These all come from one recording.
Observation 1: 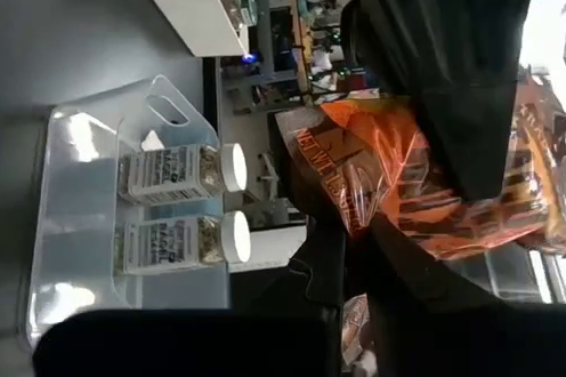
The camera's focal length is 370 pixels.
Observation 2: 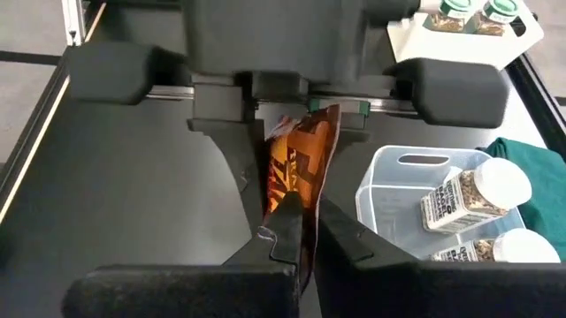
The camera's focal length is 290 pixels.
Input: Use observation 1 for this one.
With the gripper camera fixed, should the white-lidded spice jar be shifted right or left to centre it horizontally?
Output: right
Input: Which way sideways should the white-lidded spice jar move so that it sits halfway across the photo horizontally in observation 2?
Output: left
